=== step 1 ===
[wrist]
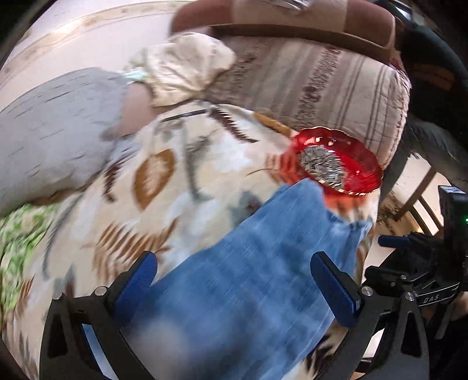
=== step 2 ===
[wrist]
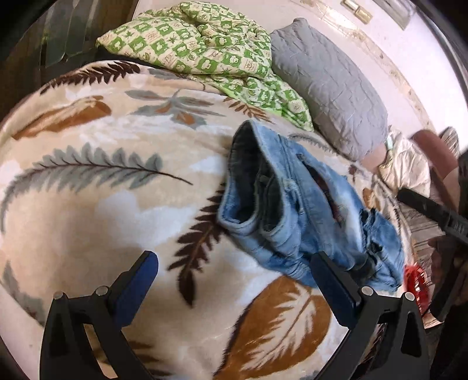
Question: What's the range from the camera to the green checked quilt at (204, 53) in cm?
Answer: 31.7 centimetres

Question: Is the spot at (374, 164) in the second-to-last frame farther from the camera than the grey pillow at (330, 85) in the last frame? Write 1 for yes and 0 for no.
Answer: 0

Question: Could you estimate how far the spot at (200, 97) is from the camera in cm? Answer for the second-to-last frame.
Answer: 60.9 centimetres

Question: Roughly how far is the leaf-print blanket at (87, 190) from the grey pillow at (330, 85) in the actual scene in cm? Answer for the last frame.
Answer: 64.9 centimetres

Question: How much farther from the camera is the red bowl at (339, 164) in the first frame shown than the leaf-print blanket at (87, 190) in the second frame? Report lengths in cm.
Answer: 21.8 centimetres

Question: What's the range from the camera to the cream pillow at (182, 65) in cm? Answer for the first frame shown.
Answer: 50.3 centimetres

